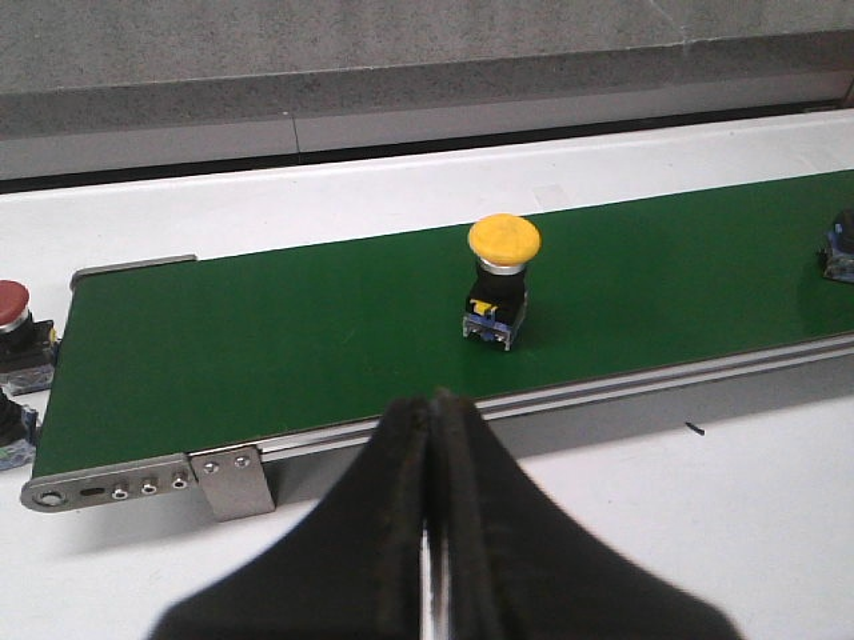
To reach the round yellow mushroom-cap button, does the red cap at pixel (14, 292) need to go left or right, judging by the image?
Right
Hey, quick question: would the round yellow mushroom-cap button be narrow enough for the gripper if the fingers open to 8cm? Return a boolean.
True
